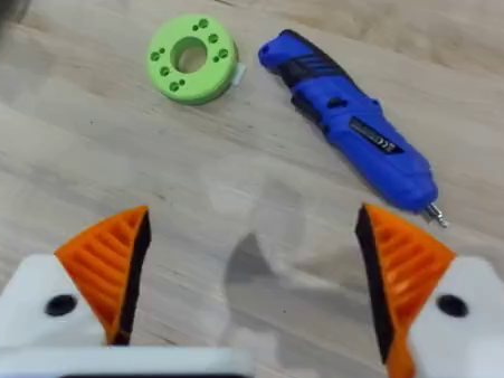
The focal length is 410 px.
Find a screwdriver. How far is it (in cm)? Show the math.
Location: (348, 117)
Edge pixels: (273, 38), (443, 217)
Size in pixels = √((443 - 273)² + (217 - 38)²) = 247 px
Physical size ≈ 22.3 cm
Depth = focal length · physical size / size in pixels = 410 · 22.3 / 247 = 37.0 cm
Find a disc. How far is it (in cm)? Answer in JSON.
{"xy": [191, 58], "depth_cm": 41.8}
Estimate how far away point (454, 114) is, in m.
0.376
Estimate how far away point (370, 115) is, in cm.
34.4
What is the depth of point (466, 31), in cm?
38.3
